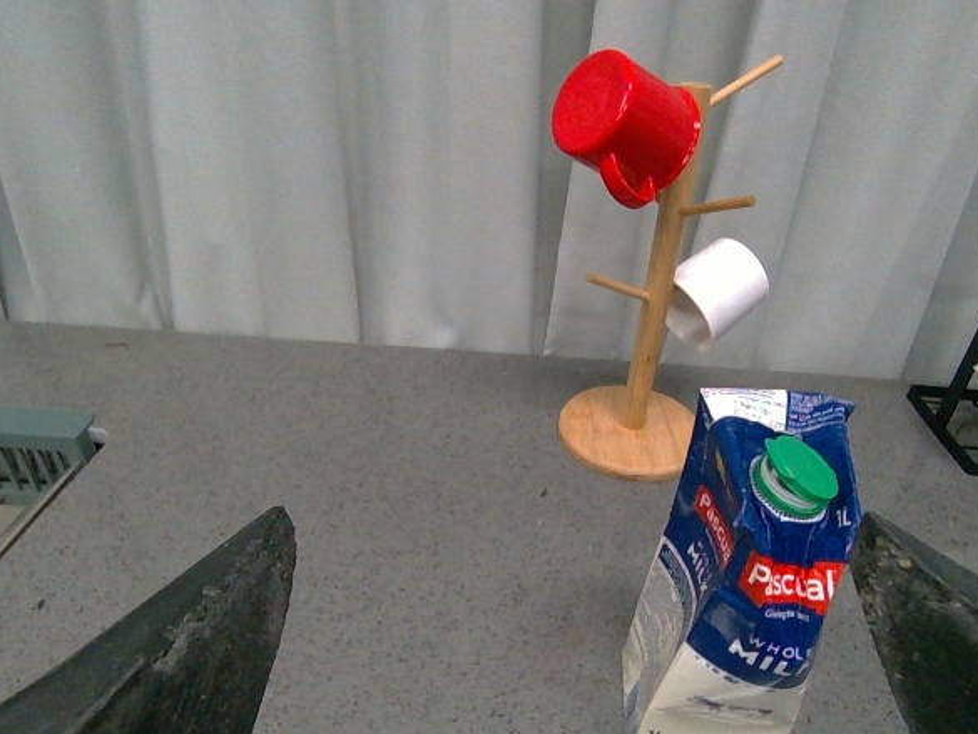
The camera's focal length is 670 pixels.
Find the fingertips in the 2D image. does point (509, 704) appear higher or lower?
Point (509, 704) is lower in the 2D image.
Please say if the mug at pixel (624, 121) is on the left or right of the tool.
Right, as far as I can tell.
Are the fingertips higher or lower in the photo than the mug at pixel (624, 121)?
In the photo, the fingertips appear lower than the mug at pixel (624, 121).
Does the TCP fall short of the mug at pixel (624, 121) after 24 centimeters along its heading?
yes
